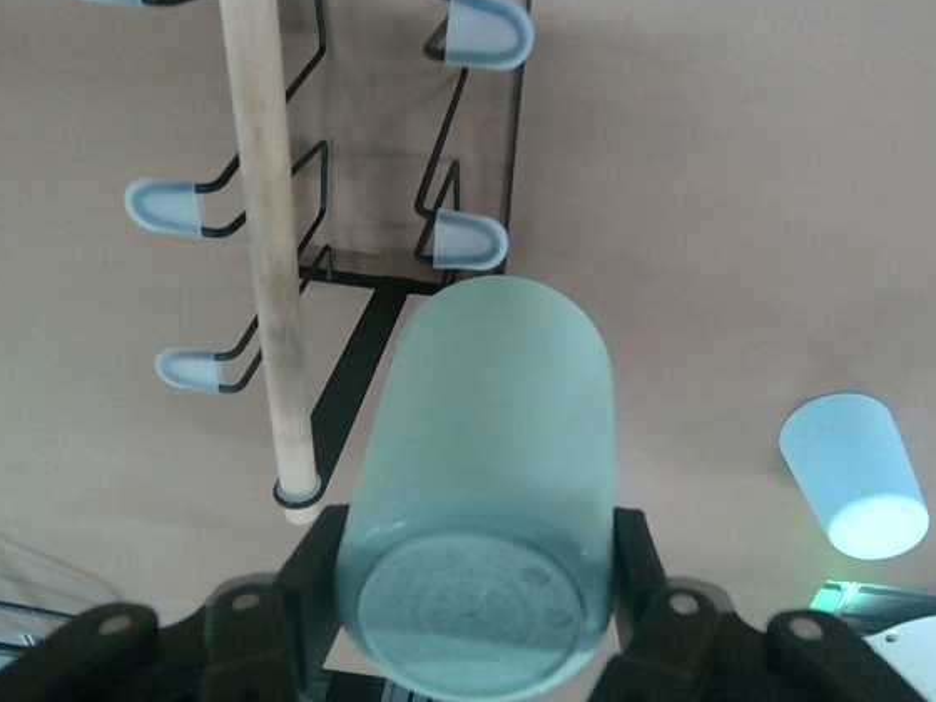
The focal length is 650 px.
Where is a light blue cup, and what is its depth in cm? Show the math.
Pixel: (854, 473)
Endpoints: (807, 502), (906, 453)
Span in the image = √((906 - 807)² + (502 - 453)²) = 110 px
True span ≈ 6.7 cm
Depth = focal length · true span / span in the image = 650 · 6.7 / 110 = 39.6 cm
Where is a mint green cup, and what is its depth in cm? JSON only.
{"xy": [487, 467], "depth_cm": 13.2}
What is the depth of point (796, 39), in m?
0.315
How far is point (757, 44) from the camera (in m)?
0.318
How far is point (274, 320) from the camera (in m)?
0.206
